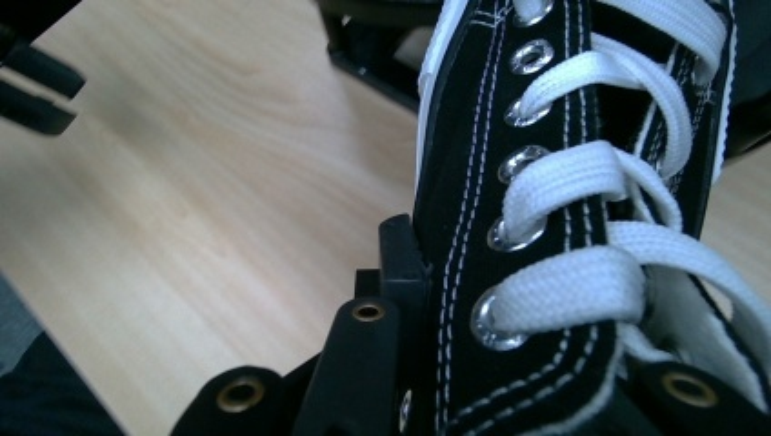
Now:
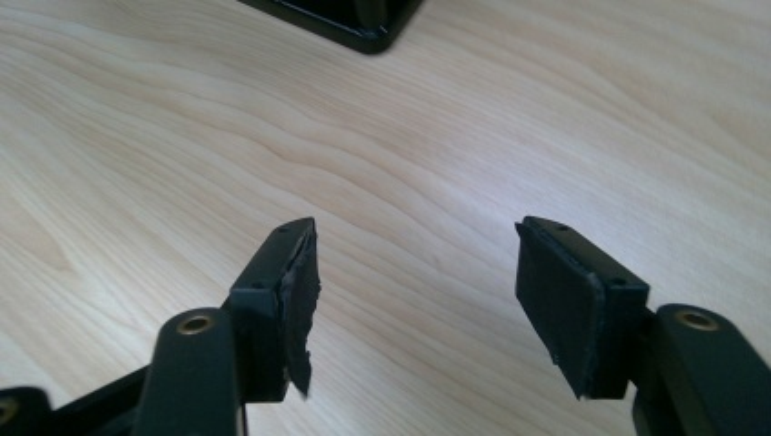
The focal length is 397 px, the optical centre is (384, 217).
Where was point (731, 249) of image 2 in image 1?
out of view
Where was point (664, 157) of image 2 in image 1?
out of view
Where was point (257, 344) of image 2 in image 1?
on the gripper
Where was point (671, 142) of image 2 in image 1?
out of view
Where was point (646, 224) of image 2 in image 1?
out of view
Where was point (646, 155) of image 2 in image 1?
out of view
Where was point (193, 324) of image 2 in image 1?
on the gripper
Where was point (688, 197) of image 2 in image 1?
out of view
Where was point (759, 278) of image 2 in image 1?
out of view
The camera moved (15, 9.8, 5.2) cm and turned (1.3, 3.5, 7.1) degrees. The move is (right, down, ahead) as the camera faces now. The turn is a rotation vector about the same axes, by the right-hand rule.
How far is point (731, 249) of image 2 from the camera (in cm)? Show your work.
In image 1: out of view, so can't triangulate
Estimated depth ≈ 16.5 cm
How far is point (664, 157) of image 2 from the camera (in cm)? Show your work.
In image 1: out of view, so can't triangulate
Estimated depth ≈ 18.1 cm
